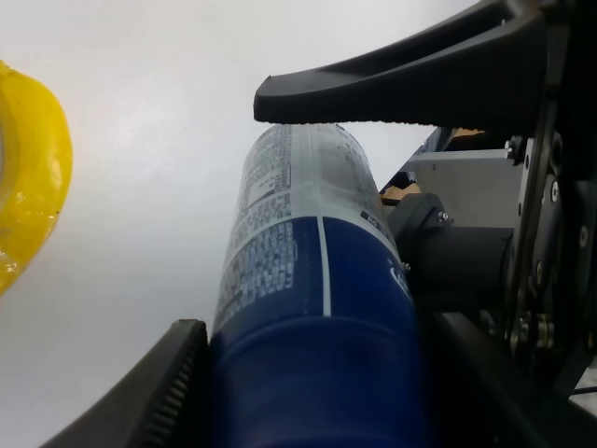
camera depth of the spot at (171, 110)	15.3 inches.
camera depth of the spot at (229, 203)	16.8 inches.
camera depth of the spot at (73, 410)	13.9 inches.
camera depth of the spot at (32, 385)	13.2 inches.
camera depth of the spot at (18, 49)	12.5 inches.
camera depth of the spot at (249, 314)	3.8 inches.
